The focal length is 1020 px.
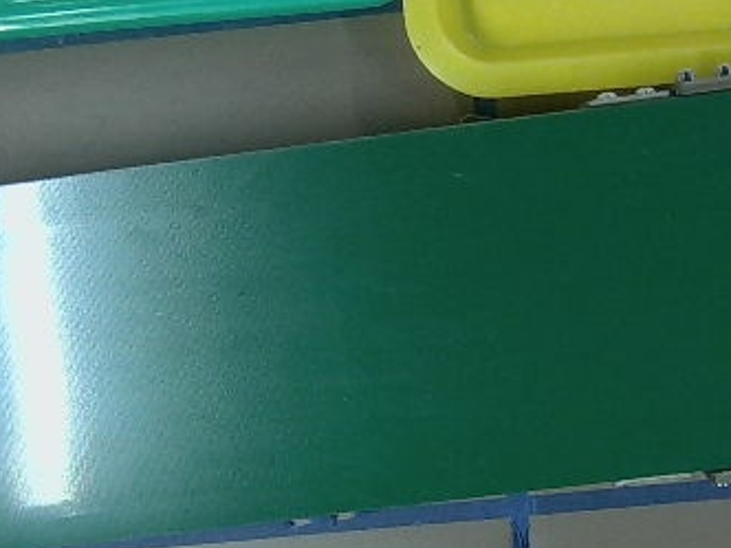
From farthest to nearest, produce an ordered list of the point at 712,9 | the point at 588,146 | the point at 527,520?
the point at 527,520, the point at 712,9, the point at 588,146

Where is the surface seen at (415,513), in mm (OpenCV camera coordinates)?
(24, 117, 492)

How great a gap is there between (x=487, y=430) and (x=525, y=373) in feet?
0.092

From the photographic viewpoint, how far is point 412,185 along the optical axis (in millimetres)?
407

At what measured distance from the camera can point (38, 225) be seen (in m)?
0.423

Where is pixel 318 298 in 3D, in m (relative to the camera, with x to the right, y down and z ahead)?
(-0.019, 0.010, 0.414)

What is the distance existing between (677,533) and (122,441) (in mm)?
263

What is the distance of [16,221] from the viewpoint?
1.391 ft

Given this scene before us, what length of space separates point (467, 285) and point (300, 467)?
0.102 m

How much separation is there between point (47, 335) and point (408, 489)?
6.27 inches

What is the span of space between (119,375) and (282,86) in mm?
150

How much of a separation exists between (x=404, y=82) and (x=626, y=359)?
0.164m

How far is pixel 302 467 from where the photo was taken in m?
0.420

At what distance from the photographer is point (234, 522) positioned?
1.395 ft

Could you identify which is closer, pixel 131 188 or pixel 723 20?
pixel 131 188

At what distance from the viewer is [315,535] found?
0.498 m

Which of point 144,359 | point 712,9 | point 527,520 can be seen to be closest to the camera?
point 144,359

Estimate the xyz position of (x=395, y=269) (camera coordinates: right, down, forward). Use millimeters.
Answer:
(12, -2, 410)

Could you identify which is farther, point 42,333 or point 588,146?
point 42,333

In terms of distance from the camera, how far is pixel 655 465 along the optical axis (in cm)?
40.5

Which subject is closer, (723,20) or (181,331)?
(181,331)

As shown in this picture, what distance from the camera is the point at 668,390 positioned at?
1.321 ft

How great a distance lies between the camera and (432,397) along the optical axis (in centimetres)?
41.3
